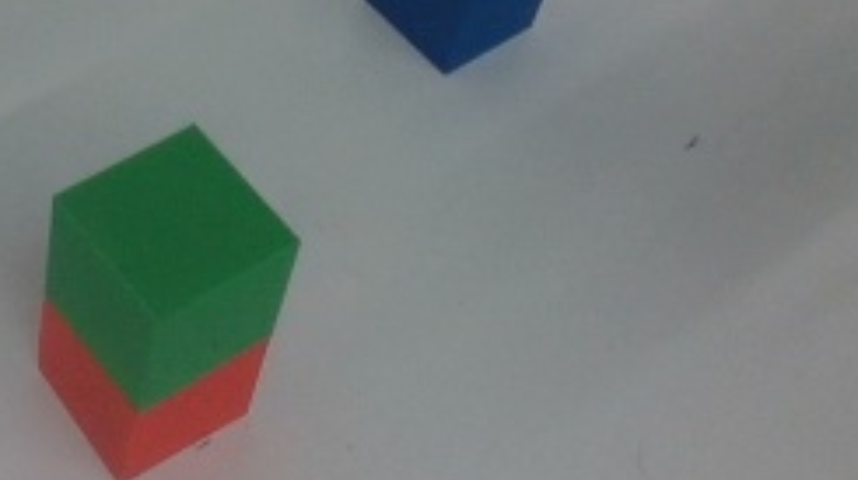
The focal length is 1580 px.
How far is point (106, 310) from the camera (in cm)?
43.5
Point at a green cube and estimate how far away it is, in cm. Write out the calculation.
Pixel: (173, 247)
Endpoints: (99, 172), (238, 352)
Span in pixels = √((238 − 99)² + (352 − 172)²) = 227 px
Actual span ≈ 6.7 cm
Distance = focal length × actual span ÷ span in pixels = 1580 × 6.7 ÷ 227 = 46.6 cm
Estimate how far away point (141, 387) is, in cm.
44.0
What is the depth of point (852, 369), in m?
0.545
